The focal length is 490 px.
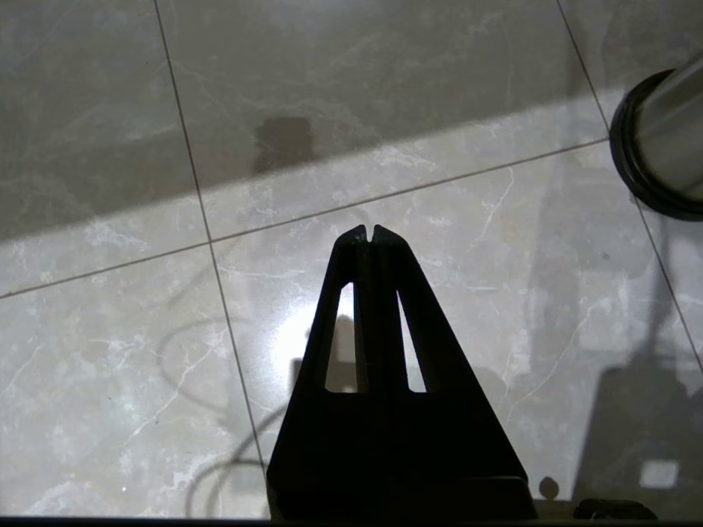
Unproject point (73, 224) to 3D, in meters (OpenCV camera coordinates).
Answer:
(-0.402, -0.056, 0.687)

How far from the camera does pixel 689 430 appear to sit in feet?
2.188

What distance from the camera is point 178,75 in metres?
0.743

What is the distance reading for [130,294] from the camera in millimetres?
670

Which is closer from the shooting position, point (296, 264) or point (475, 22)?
point (296, 264)

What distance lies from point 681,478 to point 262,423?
0.555 metres

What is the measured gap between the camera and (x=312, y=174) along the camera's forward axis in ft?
2.363

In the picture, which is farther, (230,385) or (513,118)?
(513,118)

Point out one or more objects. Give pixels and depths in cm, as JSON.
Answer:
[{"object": "trash bin", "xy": [701, 150], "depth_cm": 61.6}]

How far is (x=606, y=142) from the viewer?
0.748 metres

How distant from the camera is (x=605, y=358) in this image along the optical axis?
0.682 metres

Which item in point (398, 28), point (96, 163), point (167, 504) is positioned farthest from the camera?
point (398, 28)

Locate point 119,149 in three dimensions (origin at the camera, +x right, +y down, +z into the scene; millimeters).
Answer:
(-346, -169, 713)

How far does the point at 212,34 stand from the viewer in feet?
2.495

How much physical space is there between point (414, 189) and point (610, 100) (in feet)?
1.102

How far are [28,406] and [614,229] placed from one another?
2.820 ft

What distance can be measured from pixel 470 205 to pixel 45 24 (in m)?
0.720

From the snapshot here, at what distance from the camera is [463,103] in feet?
2.469
